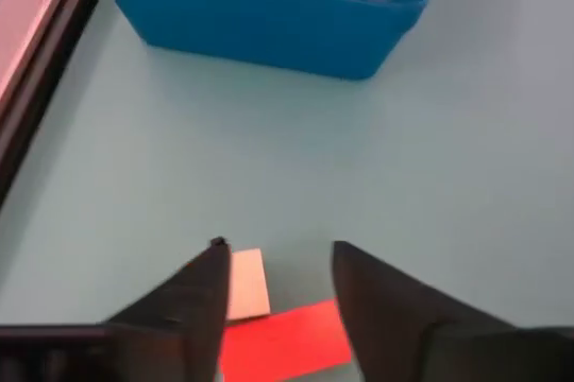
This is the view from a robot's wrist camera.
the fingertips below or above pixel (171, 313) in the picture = above
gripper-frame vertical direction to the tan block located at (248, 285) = down
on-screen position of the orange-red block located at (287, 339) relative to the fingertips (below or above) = below
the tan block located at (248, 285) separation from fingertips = 51 mm
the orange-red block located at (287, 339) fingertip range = 75 mm
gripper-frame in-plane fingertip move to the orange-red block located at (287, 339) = 7 mm right; 66 mm down
